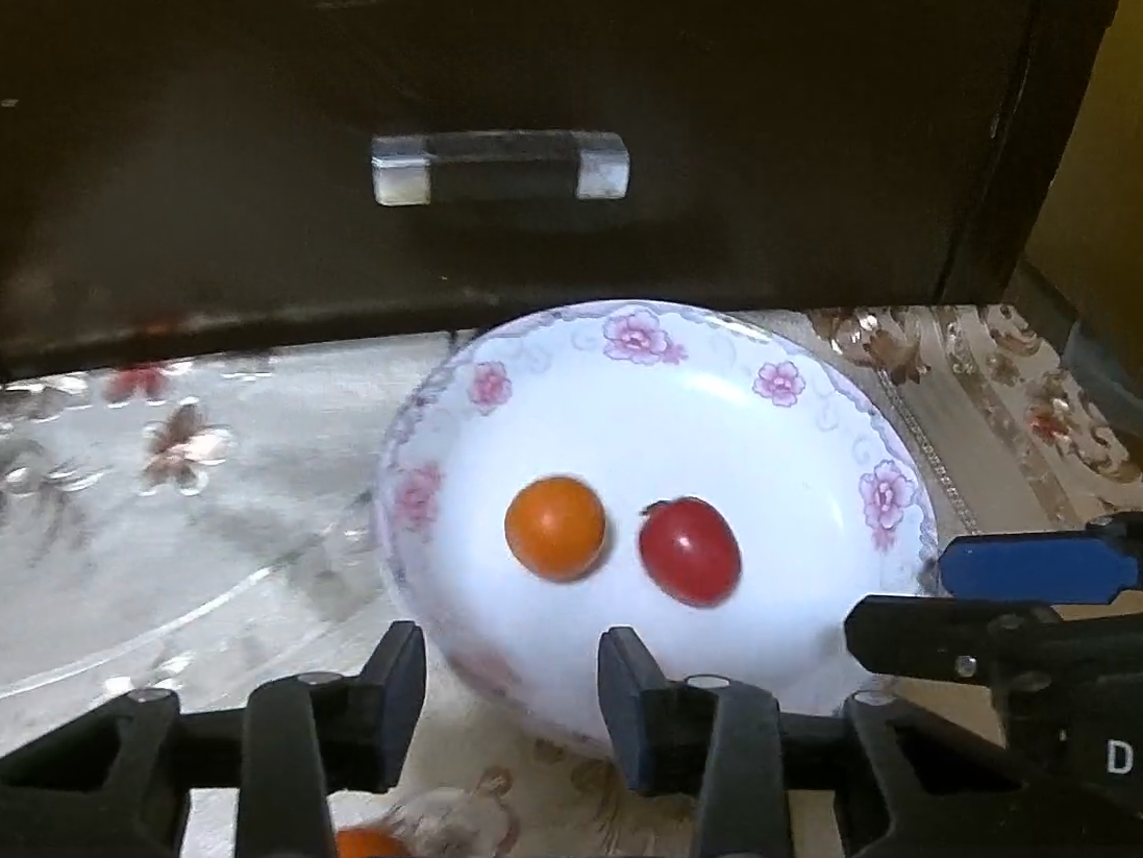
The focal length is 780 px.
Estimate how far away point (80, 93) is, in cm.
21.9
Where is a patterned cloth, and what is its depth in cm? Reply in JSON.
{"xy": [85, 536], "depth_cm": 25.2}
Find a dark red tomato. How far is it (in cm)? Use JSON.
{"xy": [688, 545], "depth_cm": 23.8}
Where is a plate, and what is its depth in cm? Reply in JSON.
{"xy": [641, 399], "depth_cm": 29.1}
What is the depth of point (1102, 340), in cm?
68.2
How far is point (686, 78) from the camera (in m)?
0.25
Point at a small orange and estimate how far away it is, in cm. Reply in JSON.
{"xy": [554, 521], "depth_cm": 23.7}
